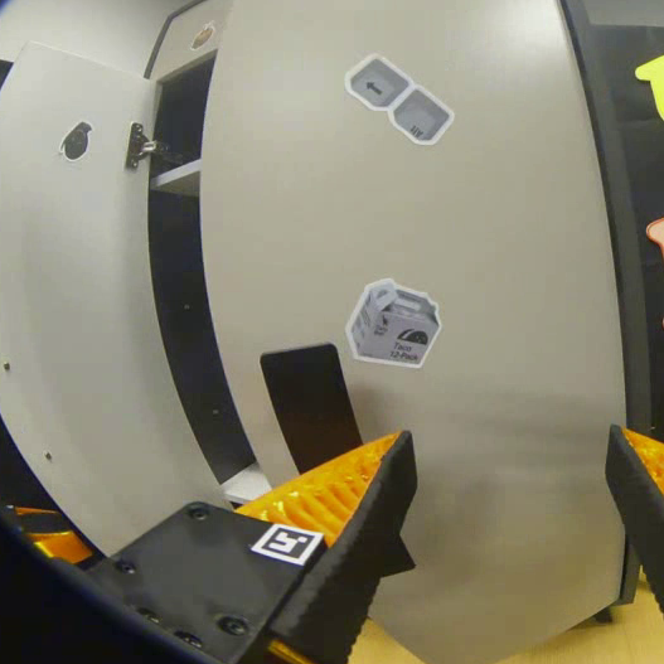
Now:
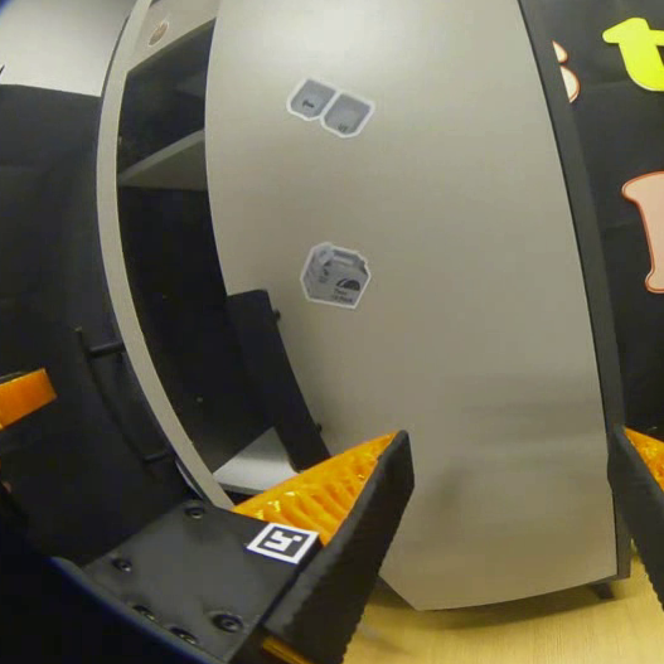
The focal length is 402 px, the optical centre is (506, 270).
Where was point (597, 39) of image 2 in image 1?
[630, 76]
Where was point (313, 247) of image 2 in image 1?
[367, 288]
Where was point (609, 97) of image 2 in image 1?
[638, 136]
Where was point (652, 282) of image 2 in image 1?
out of view
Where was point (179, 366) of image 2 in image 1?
[198, 382]
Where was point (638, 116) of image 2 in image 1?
out of view
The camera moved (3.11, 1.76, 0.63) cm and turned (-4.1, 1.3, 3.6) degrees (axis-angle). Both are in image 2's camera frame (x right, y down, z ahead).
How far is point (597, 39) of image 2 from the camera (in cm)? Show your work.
In image 1: (630, 76)
Lens distortion: too large to triangulate
Depth by eye ≈ 87.1 cm
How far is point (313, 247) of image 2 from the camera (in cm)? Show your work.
In image 1: (367, 288)
Lens distortion: too large to triangulate
Depth by eye ≈ 23.8 cm
